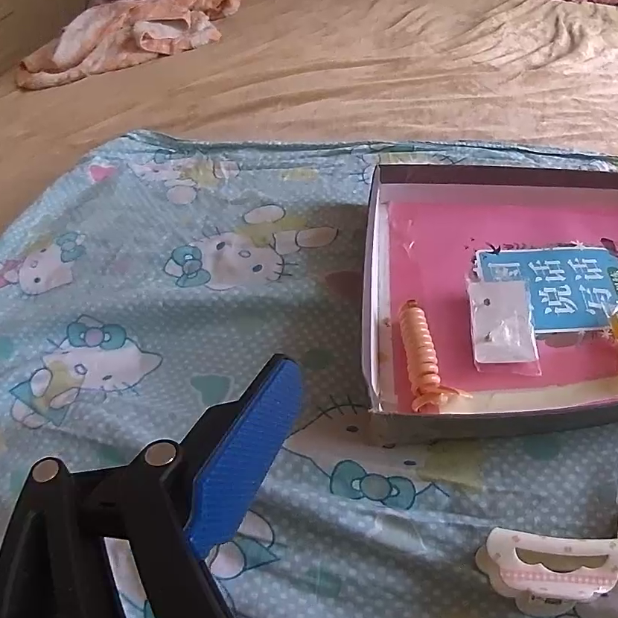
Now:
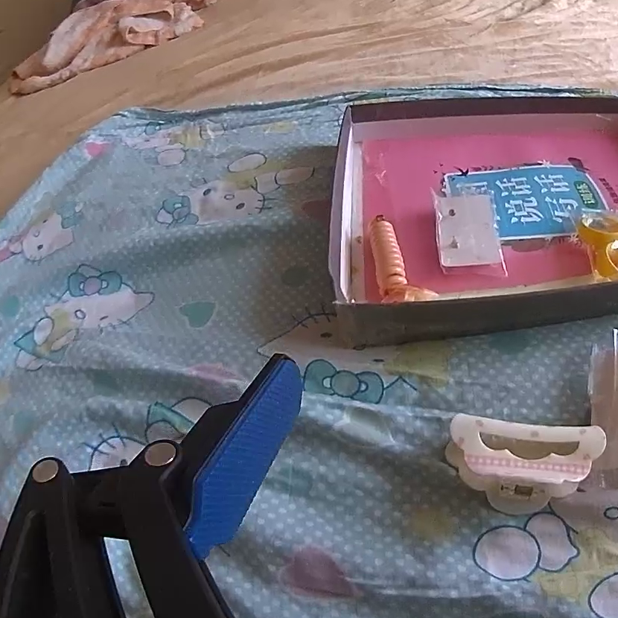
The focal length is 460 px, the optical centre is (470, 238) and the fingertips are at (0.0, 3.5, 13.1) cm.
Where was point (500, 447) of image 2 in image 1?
[534, 561]
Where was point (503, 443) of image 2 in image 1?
[537, 557]
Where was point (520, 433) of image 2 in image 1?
[554, 548]
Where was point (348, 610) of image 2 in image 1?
out of view
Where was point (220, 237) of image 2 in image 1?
[236, 305]
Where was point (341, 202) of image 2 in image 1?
[370, 278]
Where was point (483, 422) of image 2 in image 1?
[519, 537]
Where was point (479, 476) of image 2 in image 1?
[512, 589]
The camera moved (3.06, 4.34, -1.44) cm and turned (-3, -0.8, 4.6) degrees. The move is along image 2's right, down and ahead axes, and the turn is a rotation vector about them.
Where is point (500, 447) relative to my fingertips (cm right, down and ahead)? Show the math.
Same point in image 1: (534, 561)
Lens distortion: too large to triangulate
Depth ≈ 20.0 cm
Right of the camera ≈ 1.4 cm
Down from the camera ≈ 9.8 cm
From the fingertips = (right, down, depth) - fingertips = (1.4, 9.8, 20.0) - (0.0, 3.5, 13.1) = (1.4, 6.3, 6.9) cm
Between the fingers? no
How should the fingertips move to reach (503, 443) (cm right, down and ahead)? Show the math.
Same point in image 1: (537, 557)
Lens distortion: too large to triangulate
Depth ≈ 20.0 cm
Right of the camera ≈ 1.5 cm
Down from the camera ≈ 9.6 cm
From the fingertips = (right, down, depth) - fingertips = (1.5, 9.6, 20.0) - (0.0, 3.5, 13.1) = (1.5, 6.1, 6.9) cm
Between the fingers? no
